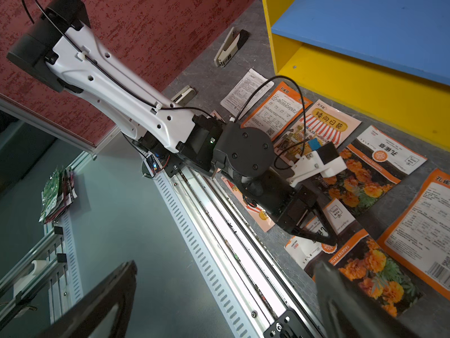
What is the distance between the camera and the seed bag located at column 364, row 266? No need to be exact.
The seed bag located at column 364, row 266 sits about 29 cm away.
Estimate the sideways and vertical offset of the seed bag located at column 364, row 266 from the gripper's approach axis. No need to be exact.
The sideways and vertical offset from the gripper's axis to the seed bag located at column 364, row 266 is 21 cm to the right and 17 cm down.
